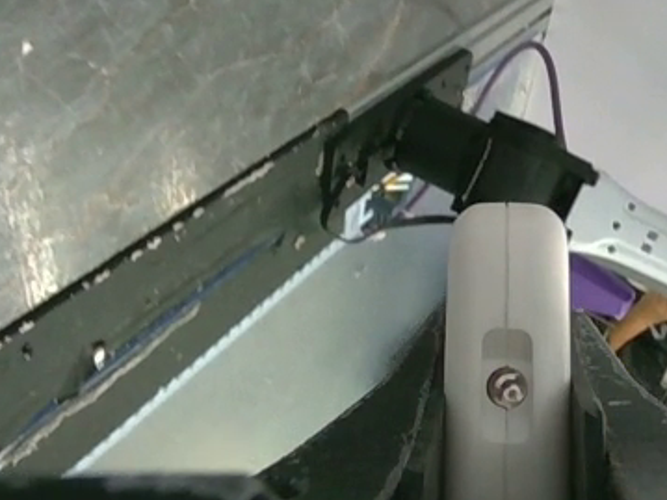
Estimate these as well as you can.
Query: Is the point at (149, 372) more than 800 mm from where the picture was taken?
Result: no
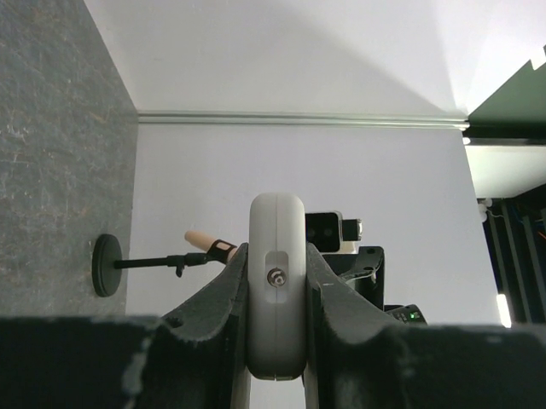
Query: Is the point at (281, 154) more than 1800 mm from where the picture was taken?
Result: no
